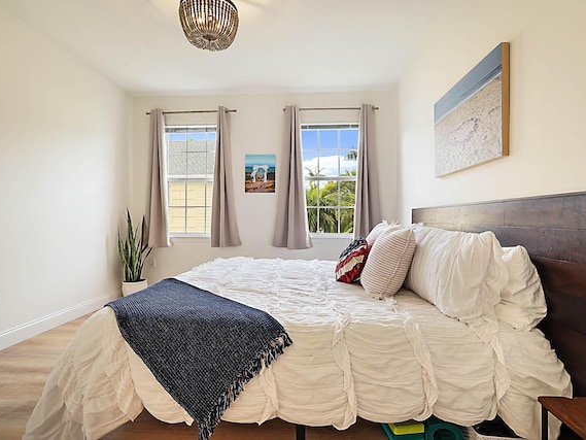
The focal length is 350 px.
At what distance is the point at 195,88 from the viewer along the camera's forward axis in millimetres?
4282

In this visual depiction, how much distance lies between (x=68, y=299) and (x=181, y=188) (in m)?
1.86

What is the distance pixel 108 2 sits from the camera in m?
2.60

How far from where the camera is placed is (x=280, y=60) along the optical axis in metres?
3.51

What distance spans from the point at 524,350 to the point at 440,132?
1.79 meters

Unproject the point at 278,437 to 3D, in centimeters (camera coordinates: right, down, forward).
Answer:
(-7, 102, 162)

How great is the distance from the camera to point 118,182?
171 inches

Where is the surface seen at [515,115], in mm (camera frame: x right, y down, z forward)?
(1110, -519, 1705)

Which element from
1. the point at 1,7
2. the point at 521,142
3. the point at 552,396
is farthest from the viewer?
the point at 1,7

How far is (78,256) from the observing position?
3623 millimetres

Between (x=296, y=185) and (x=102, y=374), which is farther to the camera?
(x=296, y=185)

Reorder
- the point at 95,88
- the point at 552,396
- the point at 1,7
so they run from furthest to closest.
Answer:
1. the point at 95,88
2. the point at 1,7
3. the point at 552,396

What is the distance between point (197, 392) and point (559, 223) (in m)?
1.57

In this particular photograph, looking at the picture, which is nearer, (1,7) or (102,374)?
(102,374)

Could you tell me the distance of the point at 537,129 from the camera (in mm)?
1543

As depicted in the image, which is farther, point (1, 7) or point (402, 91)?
point (402, 91)

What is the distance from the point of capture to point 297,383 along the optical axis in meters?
1.37

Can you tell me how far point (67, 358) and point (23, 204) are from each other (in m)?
2.07

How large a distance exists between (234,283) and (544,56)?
1.96 metres

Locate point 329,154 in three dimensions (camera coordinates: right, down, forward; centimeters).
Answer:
(47, -86, 448)

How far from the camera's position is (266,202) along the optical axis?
4.43m

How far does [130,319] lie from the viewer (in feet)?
4.99

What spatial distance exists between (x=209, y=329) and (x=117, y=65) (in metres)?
3.43
